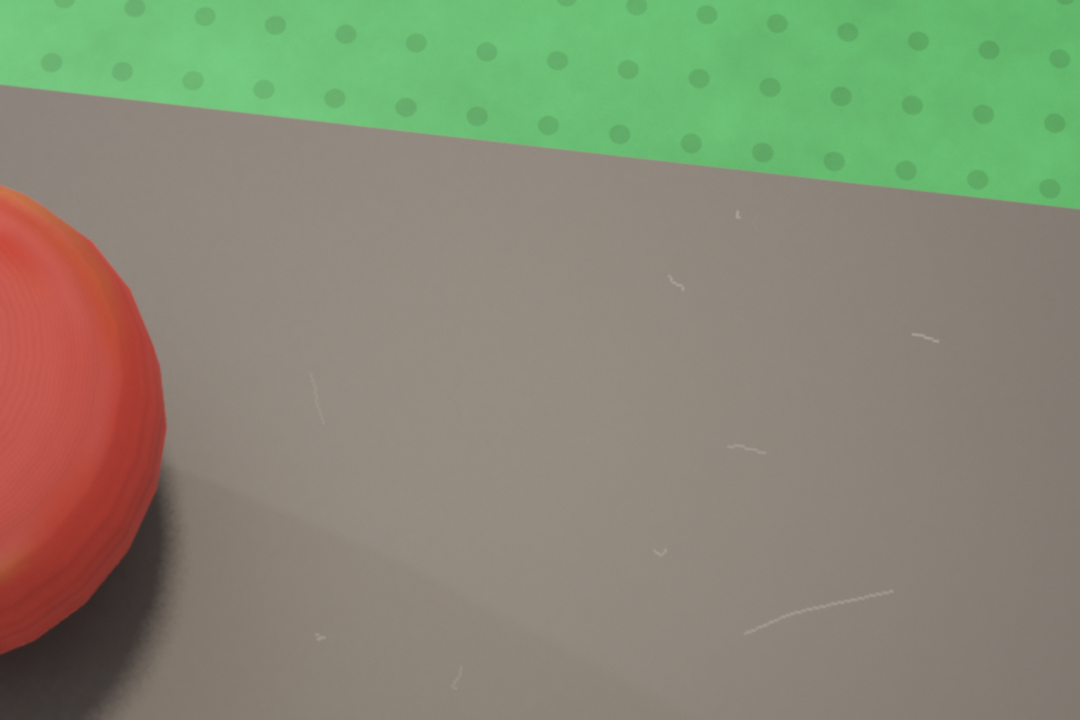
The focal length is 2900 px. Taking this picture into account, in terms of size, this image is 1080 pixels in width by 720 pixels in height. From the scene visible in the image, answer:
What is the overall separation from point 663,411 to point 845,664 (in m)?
0.054

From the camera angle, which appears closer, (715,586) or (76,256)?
(76,256)

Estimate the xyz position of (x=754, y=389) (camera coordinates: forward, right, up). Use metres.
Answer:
(0.505, 0.037, -0.005)

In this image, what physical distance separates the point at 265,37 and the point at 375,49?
0.223 feet

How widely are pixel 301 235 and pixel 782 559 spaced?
10.2 cm

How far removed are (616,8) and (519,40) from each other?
64 millimetres

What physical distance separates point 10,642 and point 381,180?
114mm

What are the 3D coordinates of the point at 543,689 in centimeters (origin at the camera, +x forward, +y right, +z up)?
(48.7, 0.1, -5.5)

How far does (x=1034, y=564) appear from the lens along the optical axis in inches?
19.51

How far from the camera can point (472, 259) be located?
1.681ft

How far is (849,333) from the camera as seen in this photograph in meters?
0.509

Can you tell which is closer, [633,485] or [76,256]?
[76,256]

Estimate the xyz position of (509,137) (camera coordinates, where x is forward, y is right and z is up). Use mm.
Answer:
(1769, -19, 135)

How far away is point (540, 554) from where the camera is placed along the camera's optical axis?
49.5cm

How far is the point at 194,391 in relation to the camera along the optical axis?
50.3 cm

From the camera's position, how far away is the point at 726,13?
70.85 inches

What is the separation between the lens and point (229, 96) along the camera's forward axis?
1.775 meters

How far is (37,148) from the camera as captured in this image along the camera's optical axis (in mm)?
518

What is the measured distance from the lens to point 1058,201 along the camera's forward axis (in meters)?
1.761

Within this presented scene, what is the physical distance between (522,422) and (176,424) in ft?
0.196
